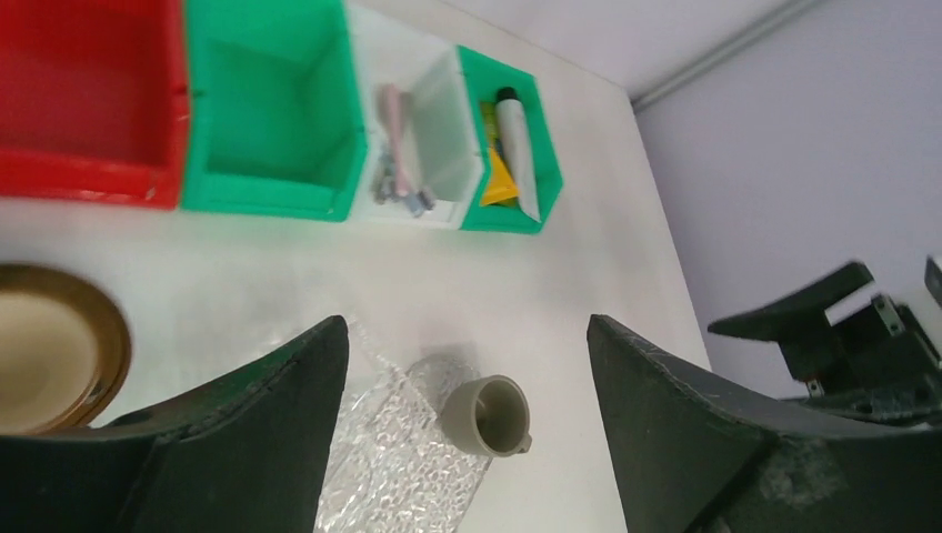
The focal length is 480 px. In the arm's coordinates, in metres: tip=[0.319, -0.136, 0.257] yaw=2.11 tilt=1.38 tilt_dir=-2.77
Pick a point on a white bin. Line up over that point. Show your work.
White bin: pixel (403, 56)
Going straight down, the gripper lands at: (241, 415)
Error right in the image ≈ 0.069 m
Error up in the image ≈ 0.336 m
Image right, in the arm's axes = (cos(yaw), sin(yaw)) = (cos(2.11), sin(2.11)) = (-0.513, 0.858)
Image up, in the arm's axes = (-sin(yaw), cos(yaw)) = (-0.858, -0.513)
Move = error right · image right + error up · image up = 0.069 · (-0.513, 0.858) + 0.336 · (-0.858, -0.513) = (-0.324, -0.113) m
New position = tip + move = (0.319, -0.136) + (-0.324, -0.113) = (-0.005, -0.249) m
Length of the move = √((-0.324)² + (-0.113)²) = 0.343 m
Already lined up (within 0.02 m)? 0.343 ≥ 0.02, so no
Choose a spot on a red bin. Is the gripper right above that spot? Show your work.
Red bin: pixel (92, 63)
Going straight down, the gripper lands at: (241, 415)
Error right in the image ≈ -0.143 m
Error up in the image ≈ 0.222 m
Image right, in the arm's axes = (cos(yaw), sin(yaw)) = (cos(2.11), sin(2.11)) = (-0.513, 0.858)
Image up, in the arm's axes = (-sin(yaw), cos(yaw)) = (-0.858, -0.513)
Move = error right · image right + error up · image up = -0.143 · (-0.513, 0.858) + 0.222 · (-0.858, -0.513) = (-0.117, -0.237) m
New position = tip + move = (0.319, -0.136) + (-0.117, -0.237) = (0.202, -0.373) m
Length of the move = √((-0.117)² + (-0.237)²) = 0.264 m
Lined up (within 0.02 m)? 0.264 ≥ 0.02, so no
